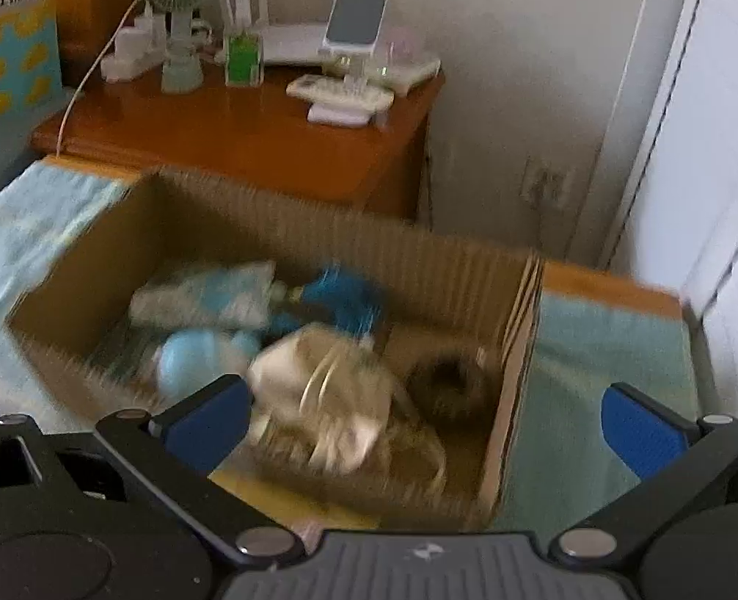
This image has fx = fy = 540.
What's the range from the camera to the beige pouch at (330, 394)? Reply in plain English.
Answer:
Relative to the camera, the beige pouch at (330, 394) sits at a depth of 21.8 cm.
Give the 3D distance separating the small fan at (179, 9) and the wooden nightstand at (240, 136). Reply in plain English.
Answer:
Taking depth into account, the small fan at (179, 9) and the wooden nightstand at (240, 136) are 23.6 cm apart.
What's the range from the camera to the wooden nightstand at (240, 136)? Reply in plain English.
Answer:
The wooden nightstand at (240, 136) lies at roughly 59.4 cm from the camera.
What distance separates pixel (314, 54) from the camera? Reply in plain English.
Answer:
The depth of pixel (314, 54) is 71.4 cm.
how far is it pixel (429, 262) to pixel (730, 131)
Reply in plain English.
Answer:
The straight-line distance between pixel (429, 262) and pixel (730, 131) is 35.9 cm.
Which is at less depth: the small fan at (179, 9) or pixel (730, 131)? Reply in plain English.
Answer:
When the small fan at (179, 9) and pixel (730, 131) are compared by distance to the camera, the closer is pixel (730, 131).
